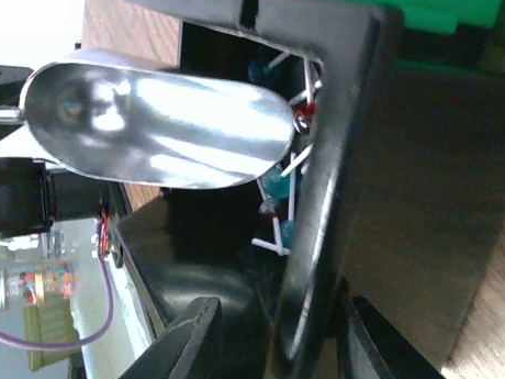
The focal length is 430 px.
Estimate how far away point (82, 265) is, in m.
0.777
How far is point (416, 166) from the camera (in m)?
0.093
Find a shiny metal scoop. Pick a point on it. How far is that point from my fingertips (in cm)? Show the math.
Where the fingertips would meet: at (279, 321), depth ≈ 9.5 cm
Shiny metal scoop: at (116, 120), depth ≈ 19.3 cm
Forward = object depth - fingertip depth = 19.3 - 9.5 = 9.8 cm
Right of the fingertips ≈ -7.2 cm
Down from the fingertips ≈ -5.5 cm
Total distance = √(forward² + right² + down²) = √(9.8² + (-7.2)² + (-5.5)²) = 13.3 cm
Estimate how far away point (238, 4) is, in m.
0.088
